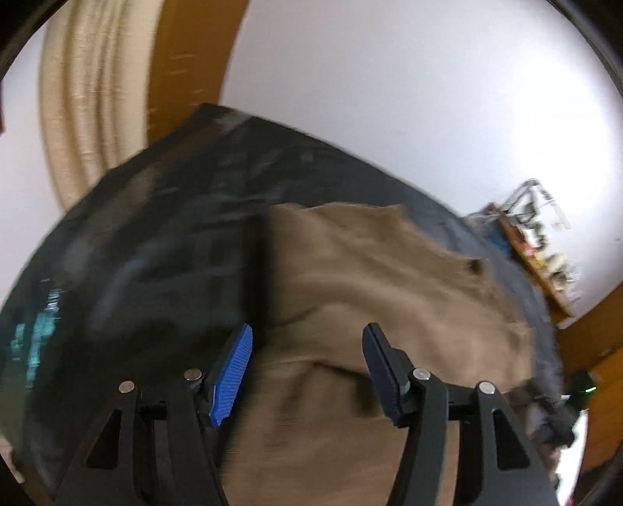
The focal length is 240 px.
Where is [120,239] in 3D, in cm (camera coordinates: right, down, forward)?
(-20.7, -3.1, 20.7)

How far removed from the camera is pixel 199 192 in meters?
0.285

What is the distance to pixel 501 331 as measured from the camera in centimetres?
30.3

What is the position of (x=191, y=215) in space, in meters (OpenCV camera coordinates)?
(-0.138, -0.061, 0.260)

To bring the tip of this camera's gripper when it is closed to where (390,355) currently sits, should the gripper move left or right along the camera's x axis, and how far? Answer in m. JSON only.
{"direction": "right", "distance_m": 0.033}

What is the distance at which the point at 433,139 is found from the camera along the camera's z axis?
133.2 cm

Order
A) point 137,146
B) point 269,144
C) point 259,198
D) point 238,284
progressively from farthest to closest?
point 137,146 > point 269,144 > point 259,198 > point 238,284

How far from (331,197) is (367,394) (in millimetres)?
295

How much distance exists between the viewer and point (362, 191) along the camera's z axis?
1.393 feet

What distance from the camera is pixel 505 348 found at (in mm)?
284

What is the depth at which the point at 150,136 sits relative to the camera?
1027 mm

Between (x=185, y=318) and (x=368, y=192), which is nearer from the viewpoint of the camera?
(x=185, y=318)

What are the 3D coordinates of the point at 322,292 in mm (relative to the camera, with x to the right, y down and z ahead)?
(14, 24, 217)

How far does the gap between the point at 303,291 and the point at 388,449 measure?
6.72 inches

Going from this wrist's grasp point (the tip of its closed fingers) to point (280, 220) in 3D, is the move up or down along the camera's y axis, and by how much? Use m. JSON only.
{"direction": "up", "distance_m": 0.086}

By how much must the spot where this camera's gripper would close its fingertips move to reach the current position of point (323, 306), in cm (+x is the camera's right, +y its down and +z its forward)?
(1.4, 0.0, 7.6)

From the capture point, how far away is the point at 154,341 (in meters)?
0.168

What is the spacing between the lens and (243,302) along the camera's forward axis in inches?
8.78

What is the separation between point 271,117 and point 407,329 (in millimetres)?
1761

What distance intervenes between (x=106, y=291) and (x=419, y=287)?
35.2 cm

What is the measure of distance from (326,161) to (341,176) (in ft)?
0.163

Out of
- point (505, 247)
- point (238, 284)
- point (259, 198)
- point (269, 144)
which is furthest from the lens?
point (505, 247)

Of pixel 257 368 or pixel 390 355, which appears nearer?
pixel 390 355

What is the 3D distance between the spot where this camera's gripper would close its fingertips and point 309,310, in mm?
69

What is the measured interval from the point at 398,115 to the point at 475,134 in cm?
58.2

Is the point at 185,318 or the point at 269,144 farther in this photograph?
the point at 269,144

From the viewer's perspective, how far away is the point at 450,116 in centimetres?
116.2
